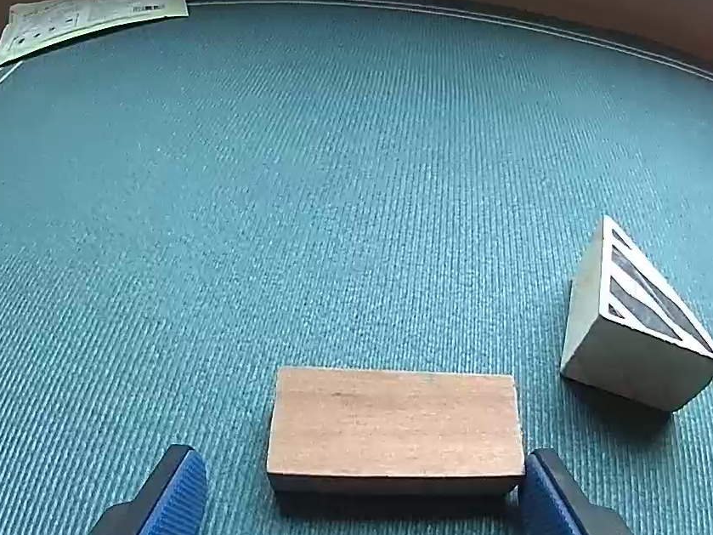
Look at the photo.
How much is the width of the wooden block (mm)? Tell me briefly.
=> Looks like 30mm.
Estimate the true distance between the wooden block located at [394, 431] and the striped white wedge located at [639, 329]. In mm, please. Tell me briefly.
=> Approximately 66mm.
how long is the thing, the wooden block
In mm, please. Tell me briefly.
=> Roughly 59mm.
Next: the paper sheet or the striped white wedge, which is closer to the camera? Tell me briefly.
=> The striped white wedge, it seems.
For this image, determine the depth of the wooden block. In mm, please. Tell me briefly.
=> I'd say 117mm.
